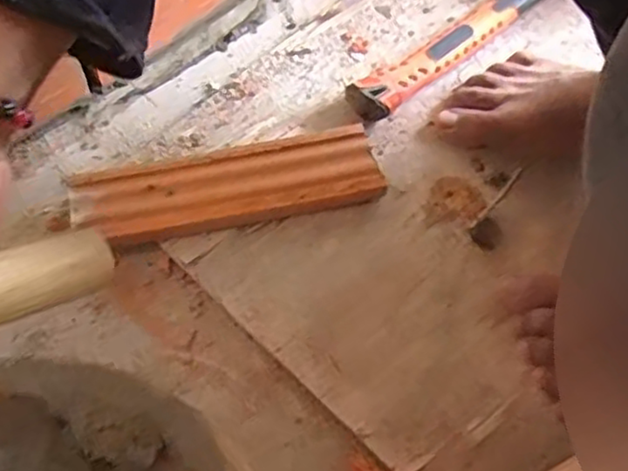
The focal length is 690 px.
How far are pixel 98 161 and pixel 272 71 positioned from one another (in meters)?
0.163

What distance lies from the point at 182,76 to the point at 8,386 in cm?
35.5

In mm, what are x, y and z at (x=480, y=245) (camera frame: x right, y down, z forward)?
(116, 5, 509)

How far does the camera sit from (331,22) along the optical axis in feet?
1.956

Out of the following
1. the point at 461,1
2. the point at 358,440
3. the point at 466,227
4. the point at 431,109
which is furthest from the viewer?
the point at 461,1

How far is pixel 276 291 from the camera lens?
0.477 metres

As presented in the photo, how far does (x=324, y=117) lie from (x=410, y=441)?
254 mm

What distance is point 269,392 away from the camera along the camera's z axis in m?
0.457

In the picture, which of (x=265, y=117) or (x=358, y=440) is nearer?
(x=358, y=440)

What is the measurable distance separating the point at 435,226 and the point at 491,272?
0.050 metres

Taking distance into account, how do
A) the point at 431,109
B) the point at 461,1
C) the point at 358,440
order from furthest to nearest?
the point at 461,1
the point at 431,109
the point at 358,440

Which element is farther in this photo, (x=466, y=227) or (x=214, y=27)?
(x=214, y=27)

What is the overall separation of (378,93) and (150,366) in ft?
0.868

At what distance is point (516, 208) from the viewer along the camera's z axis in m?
0.526

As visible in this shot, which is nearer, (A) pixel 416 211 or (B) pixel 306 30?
(A) pixel 416 211

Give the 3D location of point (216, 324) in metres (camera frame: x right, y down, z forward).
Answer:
(-0.068, 0.061, 0.477)

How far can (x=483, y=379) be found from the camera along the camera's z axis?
463 mm

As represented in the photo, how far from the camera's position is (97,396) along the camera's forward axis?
11.22 inches

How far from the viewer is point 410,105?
0.568 m

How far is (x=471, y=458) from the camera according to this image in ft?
1.442

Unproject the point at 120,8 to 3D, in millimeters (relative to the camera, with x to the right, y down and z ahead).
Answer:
(-79, -93, 268)

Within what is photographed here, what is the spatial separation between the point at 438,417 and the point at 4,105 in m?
0.323

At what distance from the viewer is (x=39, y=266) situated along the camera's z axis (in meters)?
0.286
